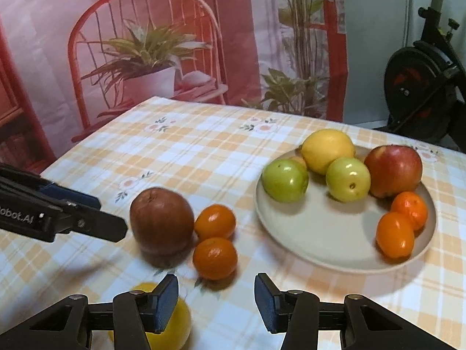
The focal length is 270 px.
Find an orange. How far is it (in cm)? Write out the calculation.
Position in the image: (215, 254)
Edge pixels: (193, 264), (236, 253)
Span in the image = √((236 - 193)² + (264 - 253)²) = 44 px
Physical span ≈ 3.7 cm
Distance = focal length · physical span / span in the image = 270 · 3.7 / 44 = 22.7 cm
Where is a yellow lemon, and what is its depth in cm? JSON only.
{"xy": [168, 342], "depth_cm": 15.2}
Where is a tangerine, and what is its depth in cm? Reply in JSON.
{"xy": [394, 234], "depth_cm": 19.8}
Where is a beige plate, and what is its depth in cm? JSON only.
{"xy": [330, 233], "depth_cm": 24.6}
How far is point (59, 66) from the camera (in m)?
0.52
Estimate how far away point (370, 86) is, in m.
1.20
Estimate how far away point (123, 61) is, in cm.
58.3
